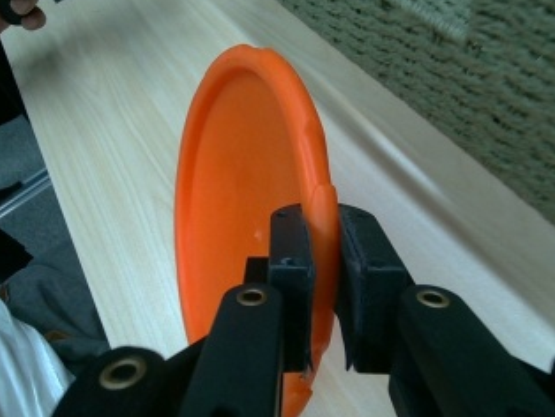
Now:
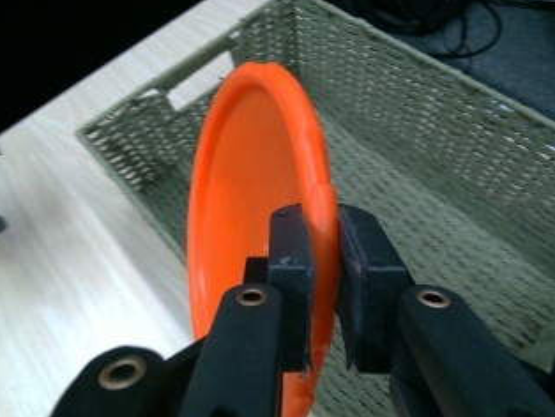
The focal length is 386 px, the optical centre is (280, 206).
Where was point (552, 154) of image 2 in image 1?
out of view
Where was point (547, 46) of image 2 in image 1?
out of view
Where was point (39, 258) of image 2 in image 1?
[151, 50]
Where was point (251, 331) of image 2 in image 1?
on the gripper
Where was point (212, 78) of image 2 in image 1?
out of view
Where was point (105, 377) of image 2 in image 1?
on the gripper
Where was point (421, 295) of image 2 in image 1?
on the gripper
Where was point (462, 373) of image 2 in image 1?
on the gripper
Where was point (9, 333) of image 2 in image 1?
[116, 118]
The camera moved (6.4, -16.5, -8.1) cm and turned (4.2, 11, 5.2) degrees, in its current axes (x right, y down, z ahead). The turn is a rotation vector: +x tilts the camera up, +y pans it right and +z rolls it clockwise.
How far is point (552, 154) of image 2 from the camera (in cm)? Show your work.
Match in image 1: out of view, so can't triangulate
Depth ≈ 29.2 cm
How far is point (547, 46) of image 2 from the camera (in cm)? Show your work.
Match in image 1: out of view, so can't triangulate
Depth ≈ 150.8 cm
